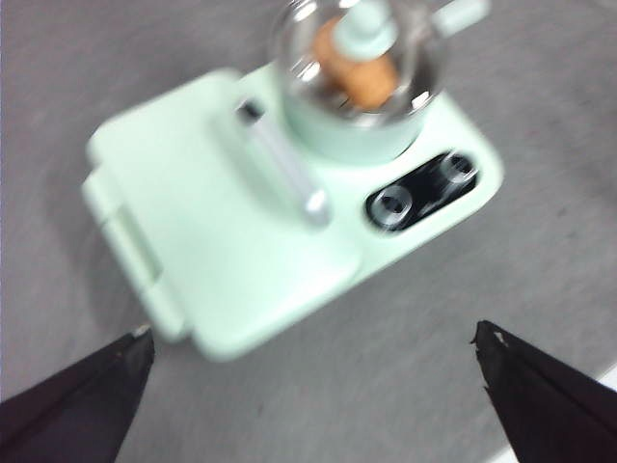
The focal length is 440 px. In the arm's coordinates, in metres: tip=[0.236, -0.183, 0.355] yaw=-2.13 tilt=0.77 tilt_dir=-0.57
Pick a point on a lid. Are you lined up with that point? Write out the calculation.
Lid: at (373, 28)
Going straight down, the gripper lands at: (315, 398)
Offset right in the picture ≈ 0.048 m
Offset up in the picture ≈ 0.267 m
Picture right, in the arm's axes = (cos(yaw), sin(yaw)) = (cos(-2.13), sin(-2.13)) = (-0.531, -0.848)
Picture up, in the arm's axes = (-sin(yaw), cos(yaw)) = (0.848, -0.531)
Move = offset right × picture right + offset up × picture up = 0.048 × (-0.531, -0.848) + 0.267 × (0.848, -0.531) = (0.201, -0.182) m
Target = tip + move = (0.236, -0.183) + (0.201, -0.182) = (0.437, -0.365) m
Length of the move = √(0.201² + (-0.182)²) = 0.271 m
Lined up (within 0.02 m)? 0.271 ≥ 0.02, so no
